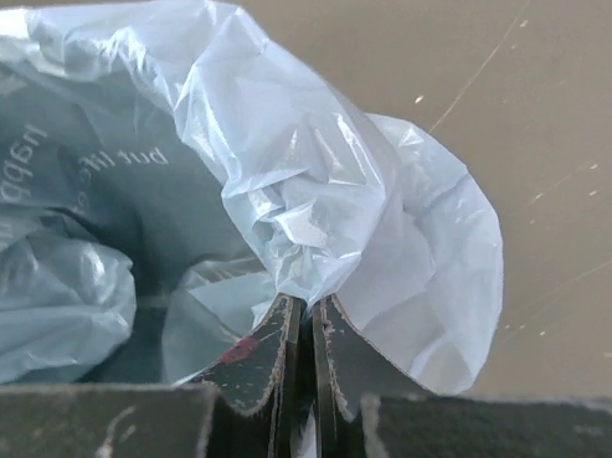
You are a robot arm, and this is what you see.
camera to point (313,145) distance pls approximately 13.4 cm
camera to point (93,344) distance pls approximately 24.4 cm
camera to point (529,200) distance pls approximately 38.0 cm
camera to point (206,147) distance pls approximately 13.6 cm
